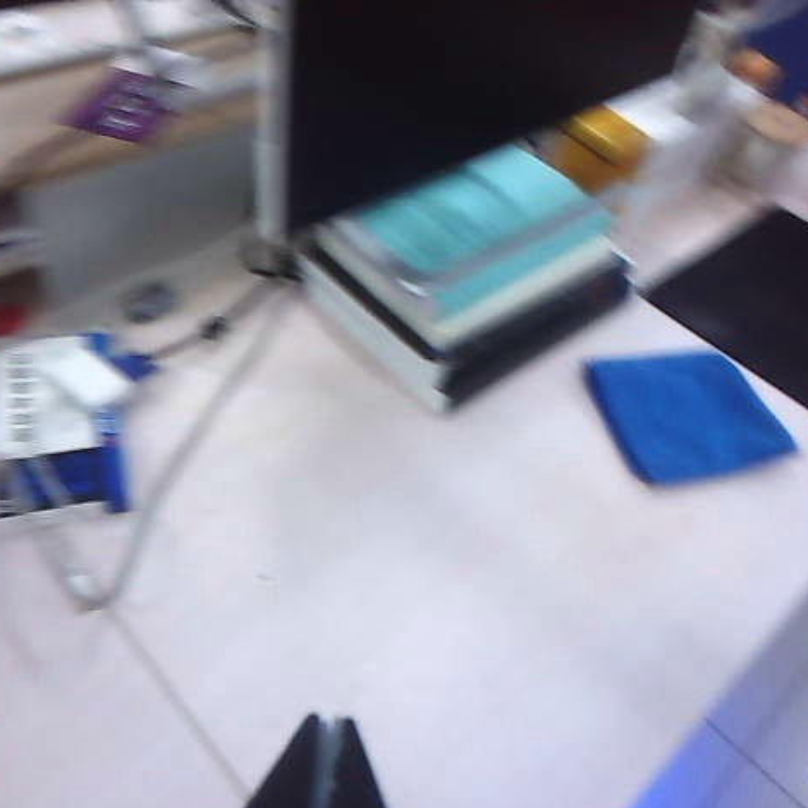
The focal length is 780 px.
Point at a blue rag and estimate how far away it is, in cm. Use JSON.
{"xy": [686, 416], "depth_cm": 75.6}
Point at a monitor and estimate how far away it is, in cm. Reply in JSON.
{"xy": [392, 90], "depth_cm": 55.7}
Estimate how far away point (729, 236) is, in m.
0.982
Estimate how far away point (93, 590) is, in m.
0.575
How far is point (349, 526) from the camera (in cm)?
63.8
